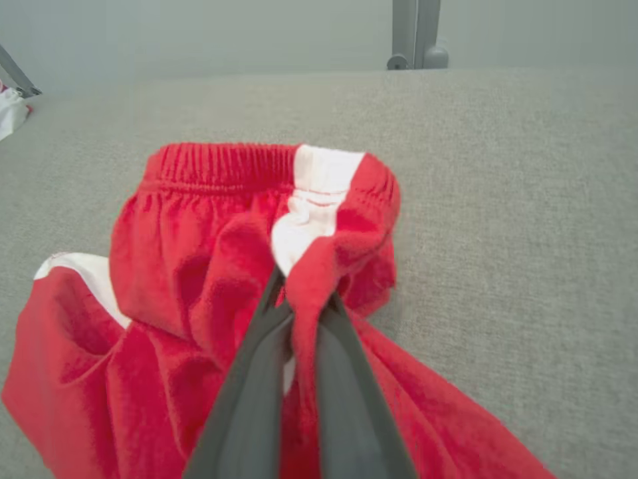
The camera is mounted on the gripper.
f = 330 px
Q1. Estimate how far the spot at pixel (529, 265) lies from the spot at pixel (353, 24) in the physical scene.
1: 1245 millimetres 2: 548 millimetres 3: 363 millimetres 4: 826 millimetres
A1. 2: 548 millimetres

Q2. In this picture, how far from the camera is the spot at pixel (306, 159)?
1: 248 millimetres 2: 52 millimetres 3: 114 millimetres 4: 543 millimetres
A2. 3: 114 millimetres

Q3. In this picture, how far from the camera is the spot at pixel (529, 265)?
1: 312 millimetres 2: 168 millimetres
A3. 2: 168 millimetres

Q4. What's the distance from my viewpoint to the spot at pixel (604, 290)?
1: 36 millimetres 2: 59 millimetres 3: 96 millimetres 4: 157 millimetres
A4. 4: 157 millimetres

